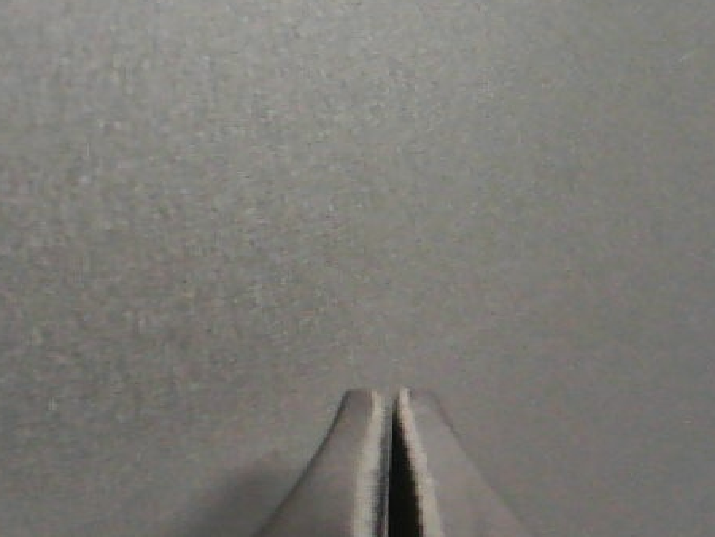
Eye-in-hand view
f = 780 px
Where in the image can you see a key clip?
No key clip in this image
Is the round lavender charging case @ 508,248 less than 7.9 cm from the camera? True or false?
Not in view
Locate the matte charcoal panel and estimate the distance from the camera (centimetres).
328,115, 15.8 cm
